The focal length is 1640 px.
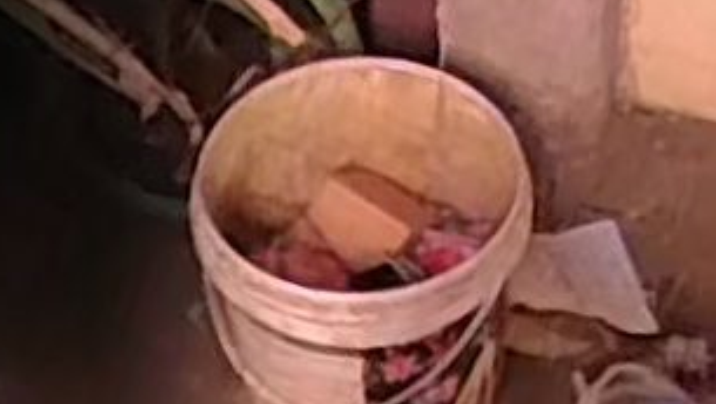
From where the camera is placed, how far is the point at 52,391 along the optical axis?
1.934 m

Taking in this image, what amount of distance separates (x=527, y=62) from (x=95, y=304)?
1.890 feet

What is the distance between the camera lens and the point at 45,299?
193.3cm

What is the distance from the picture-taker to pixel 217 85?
1.963 meters

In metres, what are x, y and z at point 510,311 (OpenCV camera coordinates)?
(0.169, 0.121, 1.814)

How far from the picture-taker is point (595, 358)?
5.973 feet

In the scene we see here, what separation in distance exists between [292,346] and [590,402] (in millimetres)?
390

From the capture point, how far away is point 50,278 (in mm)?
1938

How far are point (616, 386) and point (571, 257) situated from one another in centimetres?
19.4

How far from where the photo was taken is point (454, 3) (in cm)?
172.7

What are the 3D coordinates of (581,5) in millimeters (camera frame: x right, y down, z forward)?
(233, -205, 1700)

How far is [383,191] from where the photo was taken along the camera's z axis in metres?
1.727

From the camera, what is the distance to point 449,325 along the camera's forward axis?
146.9cm

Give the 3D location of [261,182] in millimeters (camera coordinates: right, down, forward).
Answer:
(-97, -20, 1688)

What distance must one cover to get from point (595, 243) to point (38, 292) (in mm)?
645

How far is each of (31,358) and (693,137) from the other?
831mm

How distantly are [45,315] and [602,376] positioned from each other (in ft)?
2.129

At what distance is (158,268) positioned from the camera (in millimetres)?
1949
